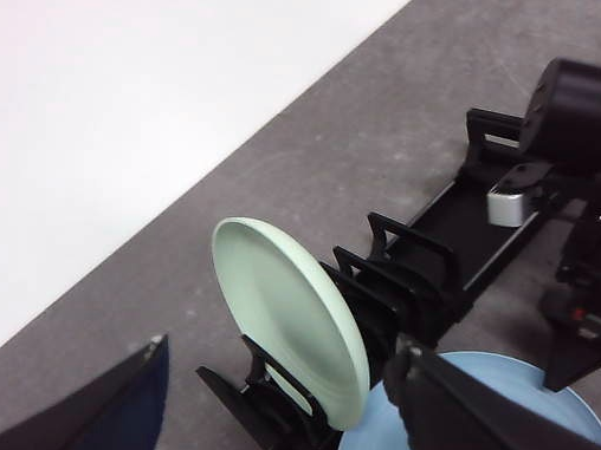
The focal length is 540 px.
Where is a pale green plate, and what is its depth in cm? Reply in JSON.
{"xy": [288, 306], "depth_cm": 48.7}
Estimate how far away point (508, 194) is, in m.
0.38
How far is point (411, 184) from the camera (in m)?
0.65
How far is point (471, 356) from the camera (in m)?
0.46
